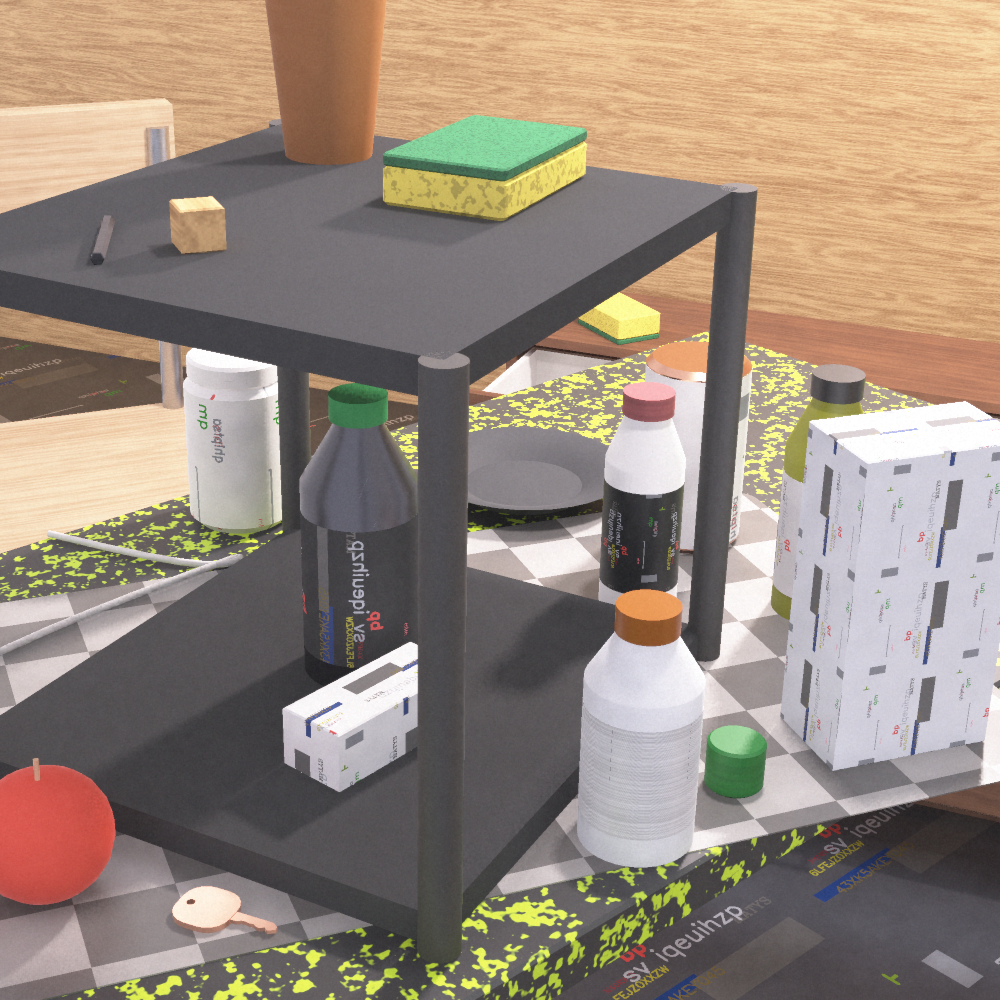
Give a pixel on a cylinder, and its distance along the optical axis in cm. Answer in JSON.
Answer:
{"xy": [735, 761], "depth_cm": 86.2}

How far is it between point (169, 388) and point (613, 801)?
60.98 inches

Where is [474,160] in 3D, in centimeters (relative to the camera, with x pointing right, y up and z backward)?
(-1.2, 15.9, -83.0)

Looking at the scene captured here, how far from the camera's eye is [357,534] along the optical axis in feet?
2.913

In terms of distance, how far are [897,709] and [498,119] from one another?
36.4 centimetres

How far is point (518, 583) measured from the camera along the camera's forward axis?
1.044 m

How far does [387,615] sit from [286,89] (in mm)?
275

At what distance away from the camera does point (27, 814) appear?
2.483 feet

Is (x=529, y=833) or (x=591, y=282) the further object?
(x=529, y=833)

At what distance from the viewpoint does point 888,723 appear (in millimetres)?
896

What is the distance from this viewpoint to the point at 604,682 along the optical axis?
793 mm

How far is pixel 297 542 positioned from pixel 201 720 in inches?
8.32

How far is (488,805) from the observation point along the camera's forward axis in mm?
833

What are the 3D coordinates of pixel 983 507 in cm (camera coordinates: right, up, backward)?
(23.5, -0.4, -86.1)

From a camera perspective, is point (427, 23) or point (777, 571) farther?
point (427, 23)

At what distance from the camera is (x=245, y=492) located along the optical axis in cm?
112.0

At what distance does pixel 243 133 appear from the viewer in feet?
11.409

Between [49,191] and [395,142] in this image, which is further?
[49,191]
